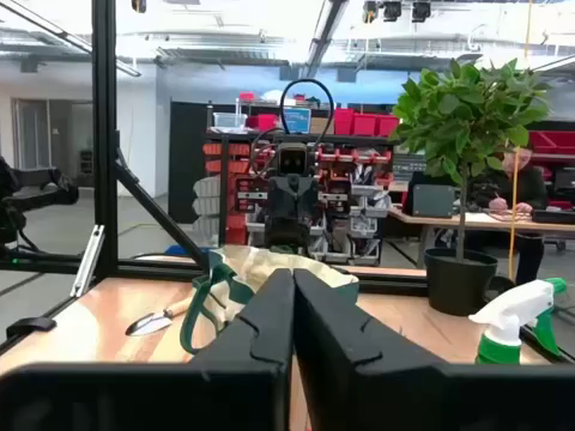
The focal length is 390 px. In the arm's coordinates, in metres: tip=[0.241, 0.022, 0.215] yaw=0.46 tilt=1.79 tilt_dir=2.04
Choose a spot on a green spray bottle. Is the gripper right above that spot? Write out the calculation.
Green spray bottle: pixel (521, 307)
Going straight down, the gripper lands: below the image
Offset right in the image ≈ 0.222 m
Offset up in the image ≈ 0.203 m
Image right, in the arm's axes = (cos(yaw), sin(yaw)) = (cos(0.46), sin(0.46)) = (0.896, 0.444)
Image up, in the arm's axes = (-sin(yaw), cos(yaw)) = (-0.444, 0.896)
Move = offset right × image right + offset up × image up = 0.222 × (0.896, 0.444) + 0.203 × (-0.444, 0.896) = (0.109, 0.280) m
Target = tip + move = (0.241, 0.022) + (0.109, 0.280) = (0.350, 0.302) m
Distance to move = √(0.109² + 0.280²) = 0.300 m
Lined up (within 0.02 m)? 0.300 ≥ 0.02, so no
